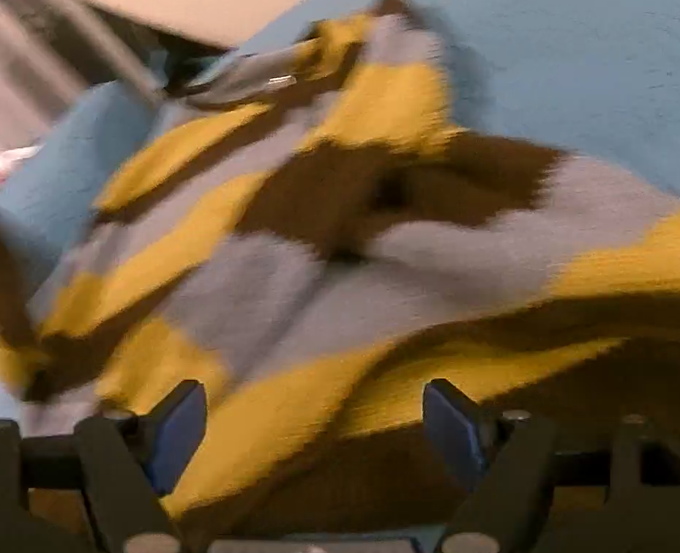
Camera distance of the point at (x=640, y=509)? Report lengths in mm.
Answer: 59
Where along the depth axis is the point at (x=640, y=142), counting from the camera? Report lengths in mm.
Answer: 256
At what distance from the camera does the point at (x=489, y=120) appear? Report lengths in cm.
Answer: 34.0
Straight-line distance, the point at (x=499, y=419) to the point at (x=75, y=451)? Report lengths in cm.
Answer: 7.6
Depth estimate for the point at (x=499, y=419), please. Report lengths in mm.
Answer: 98
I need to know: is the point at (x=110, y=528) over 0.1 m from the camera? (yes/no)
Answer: no
